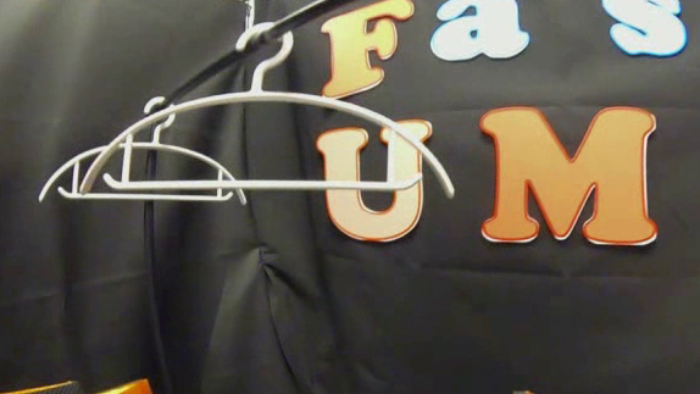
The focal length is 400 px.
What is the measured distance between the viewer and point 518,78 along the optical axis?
77.5 cm

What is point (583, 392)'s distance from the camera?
0.67 m

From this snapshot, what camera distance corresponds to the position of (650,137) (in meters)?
0.61

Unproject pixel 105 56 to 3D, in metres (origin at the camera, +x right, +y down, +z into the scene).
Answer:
(-0.647, -0.423, 0.821)

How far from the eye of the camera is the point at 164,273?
3.325 ft

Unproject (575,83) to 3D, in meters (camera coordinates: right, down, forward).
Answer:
(0.458, -0.287, 0.701)

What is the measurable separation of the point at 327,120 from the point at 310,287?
569 millimetres

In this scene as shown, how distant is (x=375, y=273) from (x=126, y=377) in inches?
30.76

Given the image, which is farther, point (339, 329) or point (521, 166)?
point (339, 329)

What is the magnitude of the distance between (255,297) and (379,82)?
0.82 meters

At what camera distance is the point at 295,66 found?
116.7 cm

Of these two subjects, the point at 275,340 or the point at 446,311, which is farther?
the point at 275,340

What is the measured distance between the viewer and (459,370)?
0.85m

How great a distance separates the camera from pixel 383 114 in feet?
3.20

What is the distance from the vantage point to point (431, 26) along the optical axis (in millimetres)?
898

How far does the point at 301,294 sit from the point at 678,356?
106.6 centimetres

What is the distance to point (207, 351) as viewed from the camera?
42.16 inches

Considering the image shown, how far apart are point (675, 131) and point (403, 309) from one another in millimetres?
801

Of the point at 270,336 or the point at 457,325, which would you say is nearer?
the point at 457,325

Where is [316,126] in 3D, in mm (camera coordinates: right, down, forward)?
(-103, -239, 1156)

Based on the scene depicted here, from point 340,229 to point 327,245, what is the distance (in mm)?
87
